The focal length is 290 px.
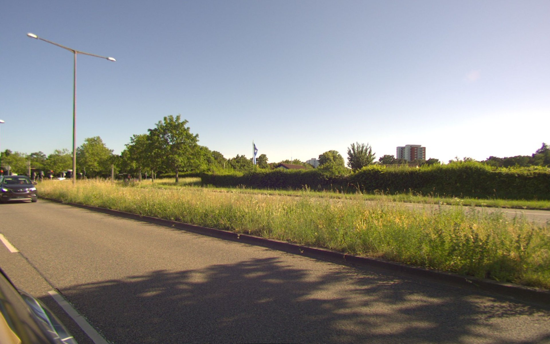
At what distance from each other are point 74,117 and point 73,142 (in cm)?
201

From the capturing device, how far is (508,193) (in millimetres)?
21231

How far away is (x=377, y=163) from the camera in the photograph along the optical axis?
33578mm

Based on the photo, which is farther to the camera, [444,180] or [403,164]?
[403,164]

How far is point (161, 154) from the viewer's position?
4886 cm

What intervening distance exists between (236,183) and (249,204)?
33.3 metres

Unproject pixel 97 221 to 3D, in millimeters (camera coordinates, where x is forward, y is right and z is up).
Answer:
(10116, -6135, -1728)

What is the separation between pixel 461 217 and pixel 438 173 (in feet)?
68.2

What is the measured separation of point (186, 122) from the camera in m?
52.0

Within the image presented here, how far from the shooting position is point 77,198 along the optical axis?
649 inches

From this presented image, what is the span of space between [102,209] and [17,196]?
9.00 meters

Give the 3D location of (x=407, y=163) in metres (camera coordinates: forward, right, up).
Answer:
(27.33, 13.05, 0.66)

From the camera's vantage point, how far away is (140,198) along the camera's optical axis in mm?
12731

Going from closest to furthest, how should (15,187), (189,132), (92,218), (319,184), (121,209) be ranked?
(92,218) → (121,209) → (15,187) → (319,184) → (189,132)

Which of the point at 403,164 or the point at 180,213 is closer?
the point at 180,213

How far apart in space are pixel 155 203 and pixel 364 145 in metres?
26.8

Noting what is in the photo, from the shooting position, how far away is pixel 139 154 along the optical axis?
5765 cm

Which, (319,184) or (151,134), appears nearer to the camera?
(319,184)

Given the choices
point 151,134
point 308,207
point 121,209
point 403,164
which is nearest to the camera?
point 308,207

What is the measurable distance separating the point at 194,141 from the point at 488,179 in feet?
143

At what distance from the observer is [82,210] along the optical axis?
1366 cm

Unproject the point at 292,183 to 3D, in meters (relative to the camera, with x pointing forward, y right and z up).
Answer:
(34.12, 2.61, -1.48)

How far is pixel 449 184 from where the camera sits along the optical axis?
23.8 meters
